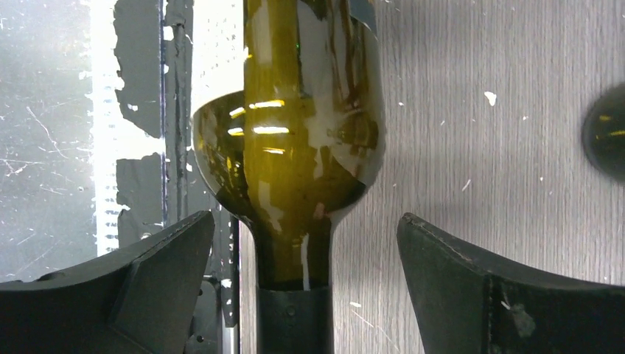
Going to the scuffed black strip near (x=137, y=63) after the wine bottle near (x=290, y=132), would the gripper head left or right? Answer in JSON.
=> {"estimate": "left"}
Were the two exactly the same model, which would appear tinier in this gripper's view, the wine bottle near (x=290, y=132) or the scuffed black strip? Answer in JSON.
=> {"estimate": "the scuffed black strip"}
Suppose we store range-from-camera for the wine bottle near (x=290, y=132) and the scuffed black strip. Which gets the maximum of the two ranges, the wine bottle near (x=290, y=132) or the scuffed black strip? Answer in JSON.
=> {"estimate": "the scuffed black strip"}
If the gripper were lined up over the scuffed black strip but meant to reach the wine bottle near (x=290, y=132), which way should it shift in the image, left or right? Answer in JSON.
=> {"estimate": "right"}
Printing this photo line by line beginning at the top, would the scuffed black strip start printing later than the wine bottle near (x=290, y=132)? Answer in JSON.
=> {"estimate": "no"}
